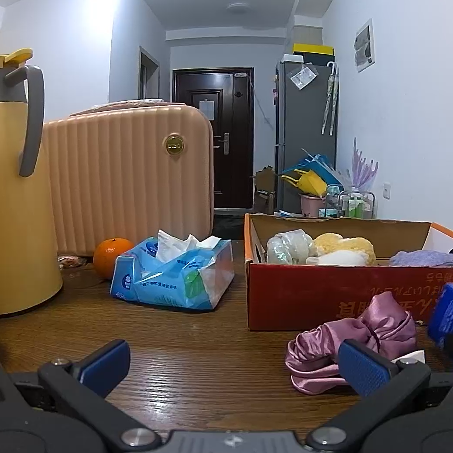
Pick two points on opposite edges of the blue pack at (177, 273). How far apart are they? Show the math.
Actual span ≈ 14.4 cm
Opposite edges: (114, 271), (233, 275)
Span in pixels = √((233 - 114)² + (275 - 271)²) = 119 px
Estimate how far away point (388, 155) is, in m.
1.728
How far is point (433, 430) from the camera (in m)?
0.052
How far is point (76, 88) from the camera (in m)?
2.266
